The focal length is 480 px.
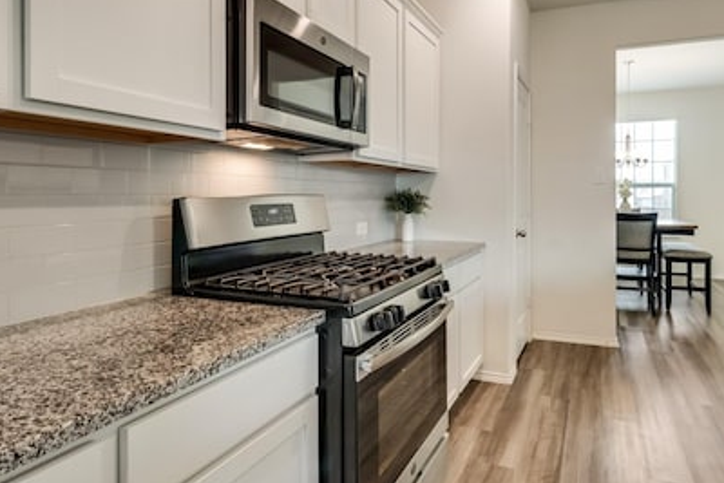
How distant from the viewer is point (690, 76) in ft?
17.8

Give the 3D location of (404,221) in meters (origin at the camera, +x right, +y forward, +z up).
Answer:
(0.29, 3.10, 0.14)

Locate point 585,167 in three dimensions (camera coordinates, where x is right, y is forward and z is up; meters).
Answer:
(1.80, 3.59, 0.60)

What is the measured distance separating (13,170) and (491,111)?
2.47m

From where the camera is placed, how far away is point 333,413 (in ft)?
4.53

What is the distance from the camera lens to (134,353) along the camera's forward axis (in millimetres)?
1065

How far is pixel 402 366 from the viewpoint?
167 centimetres

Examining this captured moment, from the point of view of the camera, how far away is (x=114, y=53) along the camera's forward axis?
3.78ft

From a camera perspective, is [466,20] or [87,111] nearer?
[87,111]

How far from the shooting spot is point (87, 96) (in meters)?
1.10

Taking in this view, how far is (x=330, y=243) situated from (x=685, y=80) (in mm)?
5789

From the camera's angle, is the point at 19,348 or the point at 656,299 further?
the point at 656,299

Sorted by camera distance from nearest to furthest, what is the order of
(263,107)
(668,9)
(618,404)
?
1. (263,107)
2. (618,404)
3. (668,9)

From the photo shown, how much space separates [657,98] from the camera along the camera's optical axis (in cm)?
634

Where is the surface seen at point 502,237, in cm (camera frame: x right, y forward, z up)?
(91, 300, 3)

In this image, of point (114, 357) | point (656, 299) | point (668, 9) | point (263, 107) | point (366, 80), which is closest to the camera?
point (114, 357)

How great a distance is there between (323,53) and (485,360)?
222 centimetres

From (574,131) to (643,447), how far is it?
2.35 metres

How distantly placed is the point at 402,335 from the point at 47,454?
1.03 meters

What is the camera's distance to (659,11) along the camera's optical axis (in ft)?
10.7

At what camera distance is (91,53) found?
1100mm

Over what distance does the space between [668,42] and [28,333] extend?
13.5ft

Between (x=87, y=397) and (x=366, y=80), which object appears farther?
(x=366, y=80)
